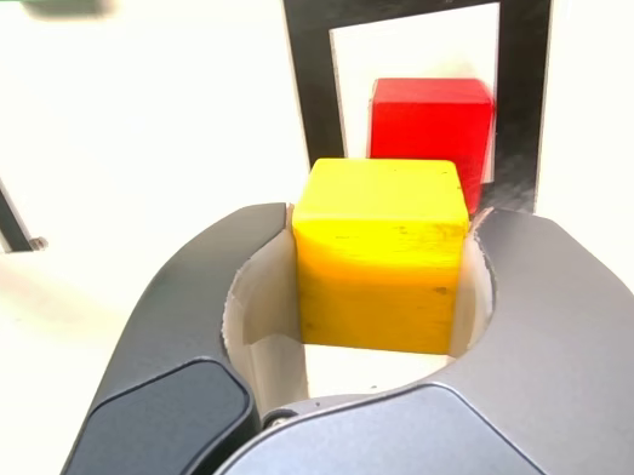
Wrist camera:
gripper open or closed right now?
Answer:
It's partly open, with its jaws closed around a block.
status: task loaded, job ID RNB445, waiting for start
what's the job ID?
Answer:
RNB445
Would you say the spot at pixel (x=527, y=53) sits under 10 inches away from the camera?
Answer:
yes
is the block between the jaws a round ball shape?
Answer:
No, it's a cube.
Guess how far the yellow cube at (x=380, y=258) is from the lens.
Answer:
about 4.1 inches
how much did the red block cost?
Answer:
Can't tell from a photo.
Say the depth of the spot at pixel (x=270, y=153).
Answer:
about 8.6 inches
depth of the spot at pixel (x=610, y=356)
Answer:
about 2.6 inches
